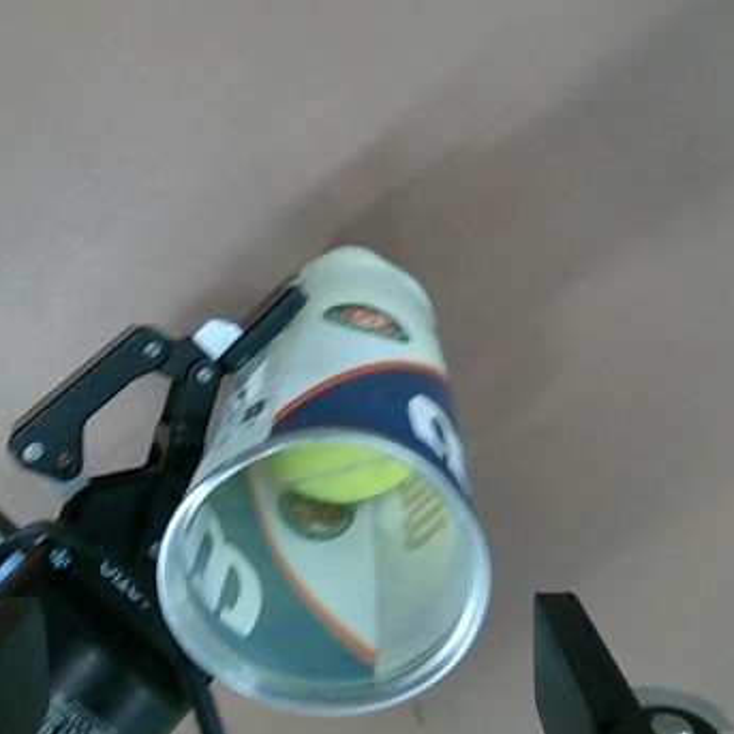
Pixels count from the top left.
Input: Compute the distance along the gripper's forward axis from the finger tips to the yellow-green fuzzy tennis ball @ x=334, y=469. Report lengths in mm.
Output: around 77 mm
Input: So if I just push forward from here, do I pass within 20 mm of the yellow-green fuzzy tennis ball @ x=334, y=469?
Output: yes
